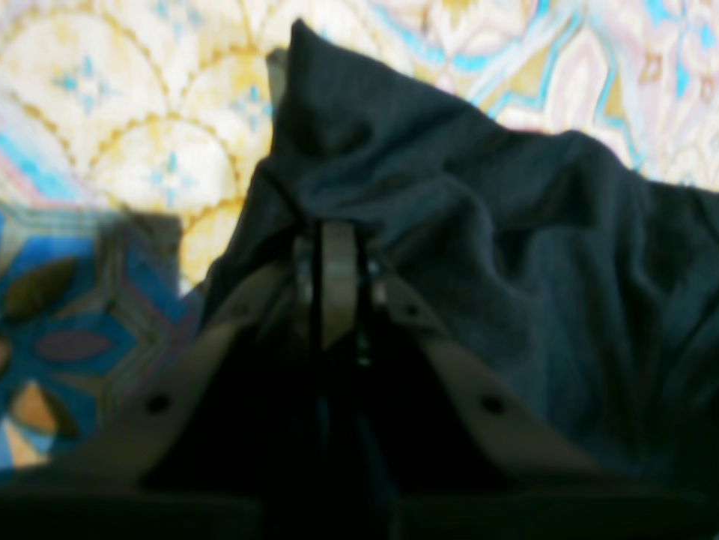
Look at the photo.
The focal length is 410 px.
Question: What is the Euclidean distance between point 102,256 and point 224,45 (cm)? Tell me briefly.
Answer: About 5.1 centimetres, straight-line.

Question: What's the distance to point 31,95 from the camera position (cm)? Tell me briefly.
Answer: Point 31,95 sits about 7.2 centimetres away.

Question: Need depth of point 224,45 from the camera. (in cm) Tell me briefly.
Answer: Approximately 8.4 centimetres.

